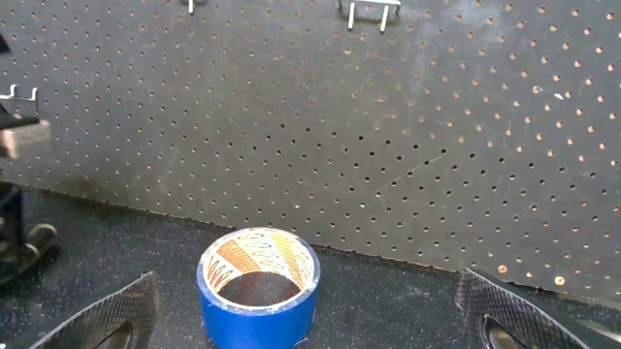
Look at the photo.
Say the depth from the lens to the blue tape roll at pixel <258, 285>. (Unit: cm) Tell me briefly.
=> Estimated at 28.4 centimeters.
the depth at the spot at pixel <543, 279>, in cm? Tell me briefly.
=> Its depth is about 31.0 centimeters.
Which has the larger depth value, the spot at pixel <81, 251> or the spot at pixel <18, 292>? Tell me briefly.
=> The spot at pixel <81, 251> sits farther back.
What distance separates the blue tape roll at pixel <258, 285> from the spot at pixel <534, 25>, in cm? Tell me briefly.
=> Best guess: 32.9 centimeters.
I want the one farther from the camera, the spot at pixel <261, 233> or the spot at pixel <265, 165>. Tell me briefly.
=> Farther: the spot at pixel <265, 165>
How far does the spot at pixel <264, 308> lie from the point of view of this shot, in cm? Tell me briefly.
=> 20.9 centimeters from the camera.
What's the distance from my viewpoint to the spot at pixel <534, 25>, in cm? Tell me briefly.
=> 27.0 centimeters.
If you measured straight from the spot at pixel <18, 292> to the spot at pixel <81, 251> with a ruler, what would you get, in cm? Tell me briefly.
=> They're about 5.3 centimeters apart.
